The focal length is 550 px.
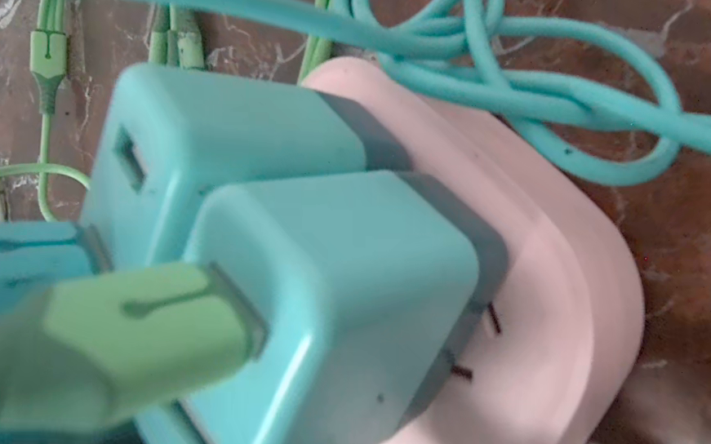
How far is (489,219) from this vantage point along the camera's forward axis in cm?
9.5

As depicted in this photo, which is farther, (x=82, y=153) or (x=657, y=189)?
(x=82, y=153)

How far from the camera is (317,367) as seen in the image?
0.226ft

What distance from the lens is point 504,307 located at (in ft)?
0.311

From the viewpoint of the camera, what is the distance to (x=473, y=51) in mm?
103

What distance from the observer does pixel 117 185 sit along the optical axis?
0.309 ft

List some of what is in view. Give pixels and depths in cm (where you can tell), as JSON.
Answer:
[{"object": "green-cable plug", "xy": [337, 297]}, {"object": "socket", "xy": [541, 281], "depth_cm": 8.9}]

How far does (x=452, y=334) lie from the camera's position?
92 millimetres

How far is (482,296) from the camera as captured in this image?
0.092 m

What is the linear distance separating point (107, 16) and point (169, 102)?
0.802 ft

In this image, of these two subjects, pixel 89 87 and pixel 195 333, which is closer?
pixel 195 333

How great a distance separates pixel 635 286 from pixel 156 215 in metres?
0.085

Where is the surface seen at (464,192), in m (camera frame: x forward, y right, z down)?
(0.098, 0.020, -0.005)

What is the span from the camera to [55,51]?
33.1cm

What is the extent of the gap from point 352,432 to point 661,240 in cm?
6.9

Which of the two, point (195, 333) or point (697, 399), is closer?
point (195, 333)

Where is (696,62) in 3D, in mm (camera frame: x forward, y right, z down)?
(95, 67, -29)

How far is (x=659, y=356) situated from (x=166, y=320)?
9.0 cm
